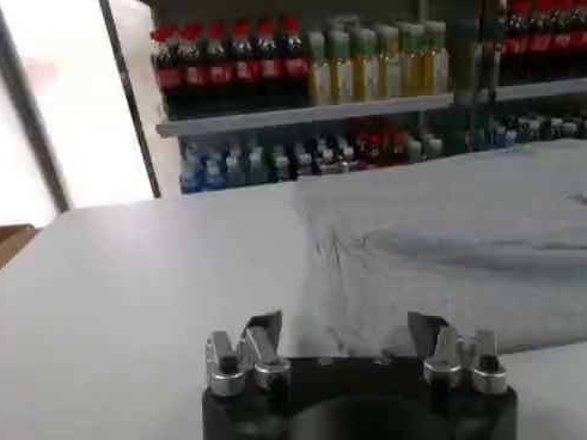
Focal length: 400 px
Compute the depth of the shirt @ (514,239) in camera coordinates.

30.5 centimetres.

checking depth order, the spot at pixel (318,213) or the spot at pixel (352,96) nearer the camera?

The spot at pixel (318,213).

